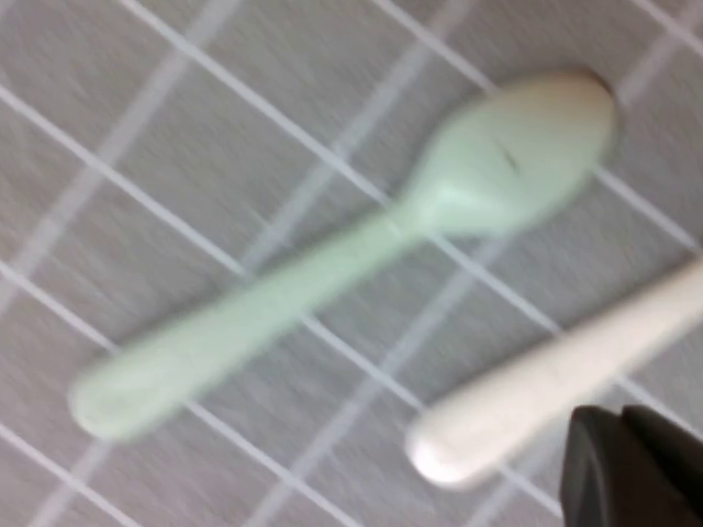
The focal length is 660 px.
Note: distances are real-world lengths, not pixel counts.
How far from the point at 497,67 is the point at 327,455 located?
11.4 centimetres

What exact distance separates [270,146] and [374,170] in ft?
0.09

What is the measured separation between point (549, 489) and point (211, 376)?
0.322ft

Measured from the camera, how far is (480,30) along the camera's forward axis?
17.4cm

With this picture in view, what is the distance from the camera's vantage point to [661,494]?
87mm

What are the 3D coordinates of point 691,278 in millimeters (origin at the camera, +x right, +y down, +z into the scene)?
(91, 0, 179)

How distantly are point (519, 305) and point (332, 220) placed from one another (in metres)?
0.06

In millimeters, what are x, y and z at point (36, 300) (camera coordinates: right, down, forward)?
(-86, 6, 185)

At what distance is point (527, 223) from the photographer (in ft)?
0.56

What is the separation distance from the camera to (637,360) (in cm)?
18.1

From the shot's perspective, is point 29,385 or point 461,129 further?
point 29,385

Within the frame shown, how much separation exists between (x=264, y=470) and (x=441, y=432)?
0.166ft

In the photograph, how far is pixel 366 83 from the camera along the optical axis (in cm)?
17.6

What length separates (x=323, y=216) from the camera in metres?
0.18

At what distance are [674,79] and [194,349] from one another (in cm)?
14.4

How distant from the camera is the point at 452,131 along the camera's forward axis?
166 millimetres

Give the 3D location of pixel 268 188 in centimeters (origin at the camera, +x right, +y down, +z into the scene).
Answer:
(-2.2, -2.4, 18.0)

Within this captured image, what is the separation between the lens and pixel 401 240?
6.88 inches

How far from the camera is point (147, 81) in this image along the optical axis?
0.586 feet
